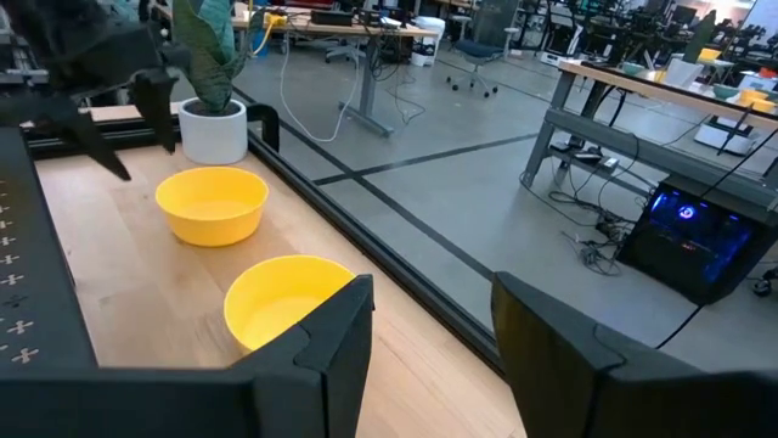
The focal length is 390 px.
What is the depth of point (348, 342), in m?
0.073
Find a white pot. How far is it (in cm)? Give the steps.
Position in the image: (214, 140)
Endpoints: (182, 132), (246, 130)
Span in the image = √((246 - 182)² + (132 - 130)²) = 64 px
Actual span ≈ 9.1 cm
Depth = focal length · actual span / span in the image = 390 · 9.1 / 64 = 55.5 cm
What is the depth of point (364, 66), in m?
3.378
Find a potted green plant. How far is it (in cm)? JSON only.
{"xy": [212, 114], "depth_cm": 58.9}
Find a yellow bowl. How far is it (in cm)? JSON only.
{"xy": [212, 198], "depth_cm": 50.1}
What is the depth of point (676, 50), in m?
2.367
